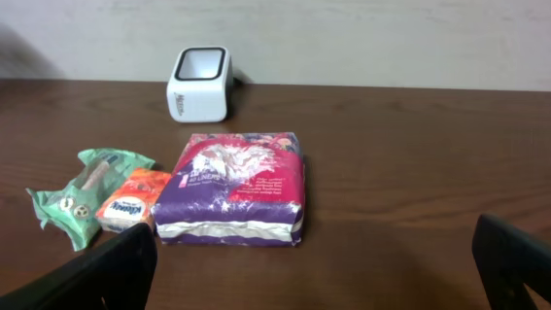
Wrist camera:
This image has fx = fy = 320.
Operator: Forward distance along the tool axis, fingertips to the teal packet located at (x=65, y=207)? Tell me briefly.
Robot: Something like 16.0 cm.
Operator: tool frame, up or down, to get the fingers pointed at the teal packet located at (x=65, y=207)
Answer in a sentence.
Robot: You'd move down.
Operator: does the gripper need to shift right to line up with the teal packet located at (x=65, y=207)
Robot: Nope.
